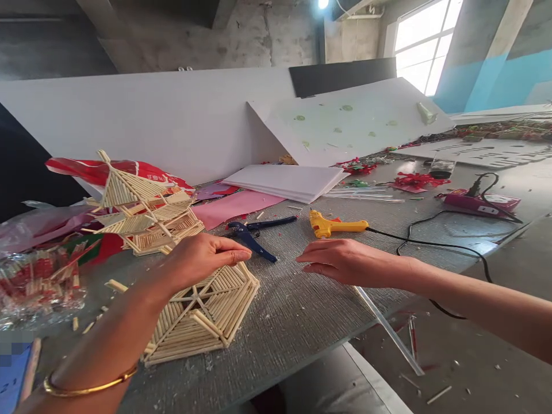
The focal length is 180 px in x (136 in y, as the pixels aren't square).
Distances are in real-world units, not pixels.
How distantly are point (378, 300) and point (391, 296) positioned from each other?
0.019 m

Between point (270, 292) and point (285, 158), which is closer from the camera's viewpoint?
point (270, 292)

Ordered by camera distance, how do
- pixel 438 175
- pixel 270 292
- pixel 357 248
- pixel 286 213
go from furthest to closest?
pixel 438 175, pixel 286 213, pixel 270 292, pixel 357 248

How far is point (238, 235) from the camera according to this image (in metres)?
0.423

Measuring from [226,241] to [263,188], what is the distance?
49.8cm

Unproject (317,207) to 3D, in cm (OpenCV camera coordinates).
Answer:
(11.5, 0.2, 51.1)

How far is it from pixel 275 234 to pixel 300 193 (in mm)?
261

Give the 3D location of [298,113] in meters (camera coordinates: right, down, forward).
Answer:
(0.117, -0.636, 0.925)

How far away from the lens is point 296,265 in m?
0.326

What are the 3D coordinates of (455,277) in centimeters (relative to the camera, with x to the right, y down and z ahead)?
(19.4, 10.1, 20.1)

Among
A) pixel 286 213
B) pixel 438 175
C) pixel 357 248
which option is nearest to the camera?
pixel 357 248

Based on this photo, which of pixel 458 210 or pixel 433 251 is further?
pixel 458 210

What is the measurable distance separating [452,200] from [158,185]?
0.669m

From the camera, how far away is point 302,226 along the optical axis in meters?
0.431

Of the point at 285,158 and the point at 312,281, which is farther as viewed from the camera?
the point at 285,158

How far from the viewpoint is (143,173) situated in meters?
0.546

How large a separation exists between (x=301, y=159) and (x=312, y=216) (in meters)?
0.505

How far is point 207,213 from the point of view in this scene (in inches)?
22.04

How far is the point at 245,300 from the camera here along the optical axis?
26.8 centimetres

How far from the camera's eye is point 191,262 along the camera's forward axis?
18.5 cm

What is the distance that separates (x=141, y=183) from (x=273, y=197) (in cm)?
36.2

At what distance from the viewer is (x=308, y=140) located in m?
0.870

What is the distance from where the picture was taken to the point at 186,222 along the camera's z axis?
1.736 ft
